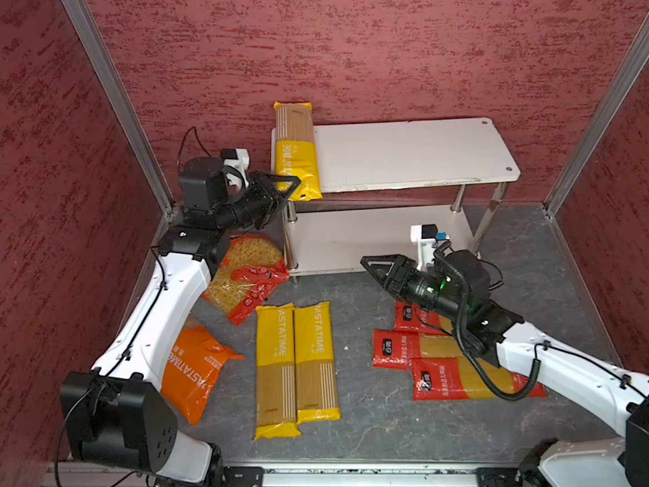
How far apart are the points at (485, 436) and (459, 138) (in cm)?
63.0
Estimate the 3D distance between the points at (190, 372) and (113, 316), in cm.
30.8
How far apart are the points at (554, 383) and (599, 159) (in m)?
0.777
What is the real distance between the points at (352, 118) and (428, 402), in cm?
69.8
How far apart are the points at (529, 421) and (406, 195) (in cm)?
68.9
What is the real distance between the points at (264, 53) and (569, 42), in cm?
67.6
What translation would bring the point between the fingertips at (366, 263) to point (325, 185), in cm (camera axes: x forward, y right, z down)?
1.5, -7.8, -15.0
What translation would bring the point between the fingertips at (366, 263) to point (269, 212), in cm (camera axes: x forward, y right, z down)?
-7.6, -17.1, -9.1
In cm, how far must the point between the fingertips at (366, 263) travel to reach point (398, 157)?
23.8
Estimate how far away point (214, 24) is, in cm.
85.8
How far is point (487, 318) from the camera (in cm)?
62.3
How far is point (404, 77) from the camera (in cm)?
94.3
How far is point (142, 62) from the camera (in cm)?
92.6
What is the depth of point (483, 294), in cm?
61.3
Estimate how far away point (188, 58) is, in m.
0.917
